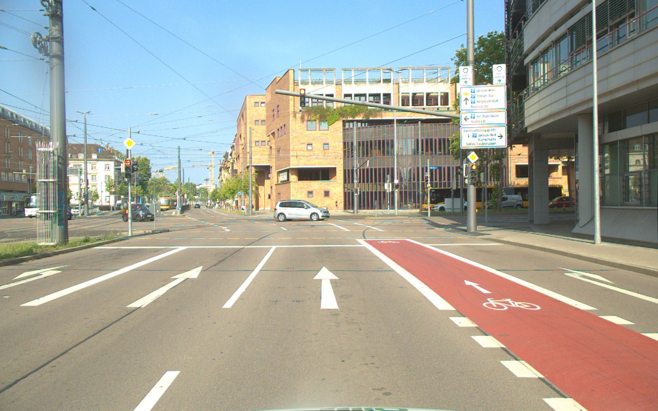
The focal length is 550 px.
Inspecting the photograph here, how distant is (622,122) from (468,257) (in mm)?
8513

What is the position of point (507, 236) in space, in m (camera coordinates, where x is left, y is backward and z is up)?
(-6.67, -21.38, -1.27)

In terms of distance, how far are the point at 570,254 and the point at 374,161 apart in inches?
2552

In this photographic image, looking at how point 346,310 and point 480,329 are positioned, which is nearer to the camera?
point 480,329

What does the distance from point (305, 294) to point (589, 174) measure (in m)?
14.9

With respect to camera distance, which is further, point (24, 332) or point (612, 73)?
point (612, 73)

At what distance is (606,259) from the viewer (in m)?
13.4

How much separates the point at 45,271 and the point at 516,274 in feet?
32.6

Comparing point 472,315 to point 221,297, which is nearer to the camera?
point 472,315

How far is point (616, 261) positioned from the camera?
13.0m

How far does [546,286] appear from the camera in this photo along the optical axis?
9.91 m

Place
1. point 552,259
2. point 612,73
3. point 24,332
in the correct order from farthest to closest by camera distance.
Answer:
point 612,73
point 552,259
point 24,332

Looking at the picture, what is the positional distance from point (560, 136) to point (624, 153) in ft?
31.0

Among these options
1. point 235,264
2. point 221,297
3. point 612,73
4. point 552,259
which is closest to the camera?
point 221,297

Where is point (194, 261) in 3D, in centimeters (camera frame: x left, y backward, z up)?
(348, -1373, -141)

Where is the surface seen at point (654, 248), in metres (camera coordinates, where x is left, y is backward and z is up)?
(-8.57, -14.83, -1.18)

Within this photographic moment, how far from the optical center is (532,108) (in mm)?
24524

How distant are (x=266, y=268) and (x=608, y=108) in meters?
13.6

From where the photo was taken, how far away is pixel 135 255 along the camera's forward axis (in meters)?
15.3

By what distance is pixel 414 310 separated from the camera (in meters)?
7.72

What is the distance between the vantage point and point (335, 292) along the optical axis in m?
9.24

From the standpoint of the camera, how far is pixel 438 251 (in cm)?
1651

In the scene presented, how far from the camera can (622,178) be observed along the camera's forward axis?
18863 millimetres
